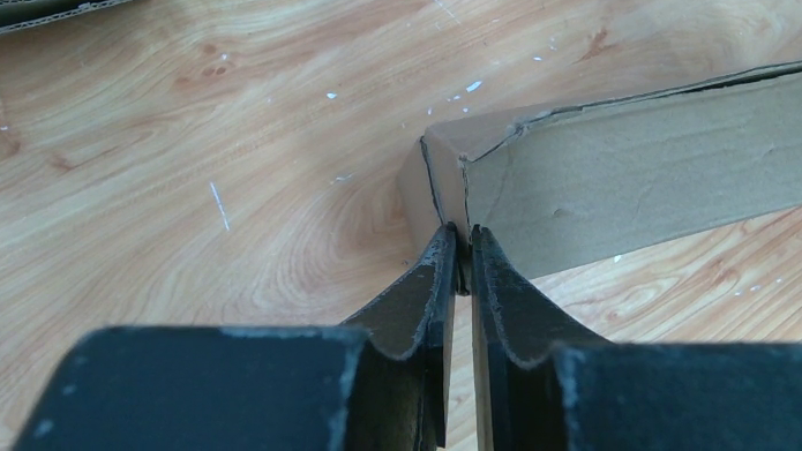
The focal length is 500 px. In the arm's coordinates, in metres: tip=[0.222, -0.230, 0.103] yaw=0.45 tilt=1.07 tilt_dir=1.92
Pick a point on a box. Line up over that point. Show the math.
Box: pixel (598, 177)
Going straight down, the gripper lands at: (428, 246)
Gap right in the picture ≈ 0.043 m
Gap up in the picture ≈ 0.020 m
Picture right, in the arm's axes = (cos(yaw), sin(yaw)) = (cos(0.45), sin(0.45)) = (0.900, 0.435)
Picture up, in the arm's axes = (-sin(yaw), cos(yaw)) = (-0.435, 0.900)
Move = gap right × picture right + gap up × picture up = 0.043 × (0.900, 0.435) + 0.020 × (-0.435, 0.900) = (0.030, 0.037) m
Goal = tip + move = (0.222, -0.230) + (0.030, 0.037) = (0.252, -0.193) m
Length of the move = √(0.030² + 0.037²) = 0.048 m
Already lined up (within 0.02 m)? 0.048 ≥ 0.02, so no
